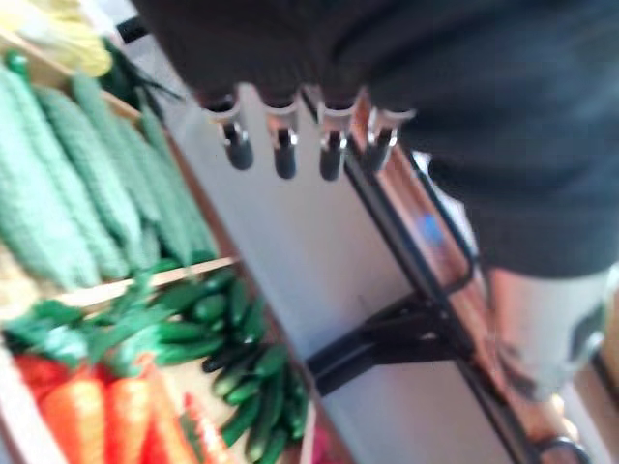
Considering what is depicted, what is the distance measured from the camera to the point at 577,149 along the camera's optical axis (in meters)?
0.061

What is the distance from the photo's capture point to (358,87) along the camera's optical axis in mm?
68

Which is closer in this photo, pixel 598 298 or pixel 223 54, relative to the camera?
pixel 223 54

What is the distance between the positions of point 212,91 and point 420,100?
5.8cm

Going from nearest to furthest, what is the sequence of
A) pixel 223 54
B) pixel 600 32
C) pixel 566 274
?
pixel 600 32 → pixel 223 54 → pixel 566 274

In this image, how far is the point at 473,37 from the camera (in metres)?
0.048

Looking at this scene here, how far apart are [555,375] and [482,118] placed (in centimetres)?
14.4

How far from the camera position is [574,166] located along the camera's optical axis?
0.226 feet

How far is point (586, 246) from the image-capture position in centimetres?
8.9

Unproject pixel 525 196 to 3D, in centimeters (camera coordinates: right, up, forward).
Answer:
(5.7, 1.2, 8.0)

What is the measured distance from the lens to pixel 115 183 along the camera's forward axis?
379 mm

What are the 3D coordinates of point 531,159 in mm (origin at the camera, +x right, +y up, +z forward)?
(49, 19, 67)

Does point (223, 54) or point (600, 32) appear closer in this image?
point (600, 32)

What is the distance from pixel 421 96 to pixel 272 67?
0.034 m

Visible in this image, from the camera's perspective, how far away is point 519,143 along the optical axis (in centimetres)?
6.2

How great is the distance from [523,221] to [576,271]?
3.1 cm

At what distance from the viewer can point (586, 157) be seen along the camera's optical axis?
64mm

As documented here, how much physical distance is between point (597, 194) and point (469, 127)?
0.133ft

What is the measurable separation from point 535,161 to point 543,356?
11.0cm

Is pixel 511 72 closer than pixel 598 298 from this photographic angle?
Yes

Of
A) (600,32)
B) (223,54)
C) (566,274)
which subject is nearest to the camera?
(600,32)

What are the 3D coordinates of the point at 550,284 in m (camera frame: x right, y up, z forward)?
(0.083, -0.016, 0.104)

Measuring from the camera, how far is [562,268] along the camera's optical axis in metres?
0.097
